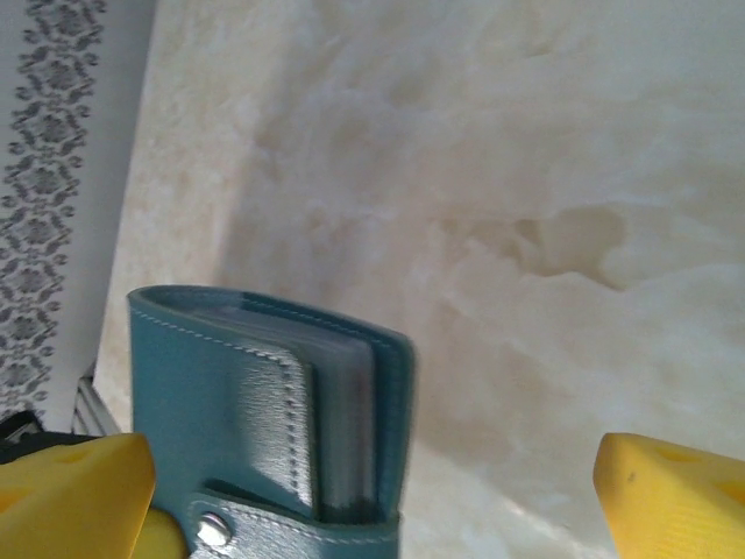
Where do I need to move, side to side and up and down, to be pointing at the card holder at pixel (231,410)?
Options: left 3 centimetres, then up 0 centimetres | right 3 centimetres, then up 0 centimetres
left 3 centimetres, then up 0 centimetres
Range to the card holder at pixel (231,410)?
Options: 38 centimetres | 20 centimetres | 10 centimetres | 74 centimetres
10 centimetres
